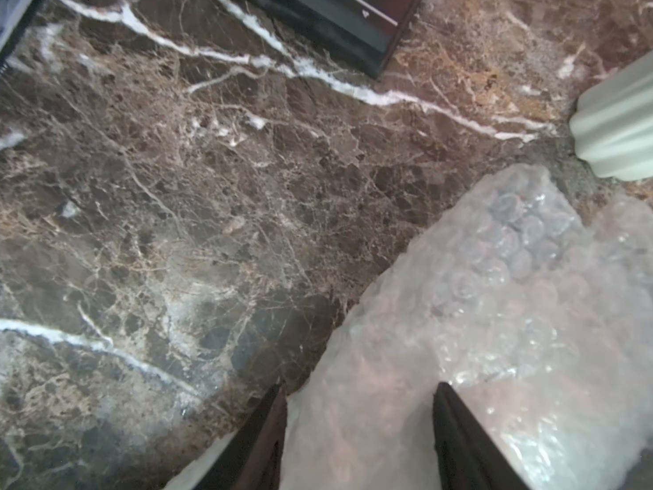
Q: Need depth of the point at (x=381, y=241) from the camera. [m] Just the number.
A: 0.165
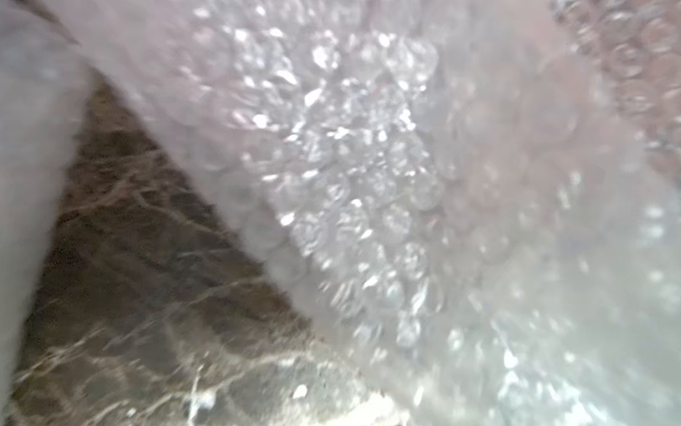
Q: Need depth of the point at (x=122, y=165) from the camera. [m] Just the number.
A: 0.140
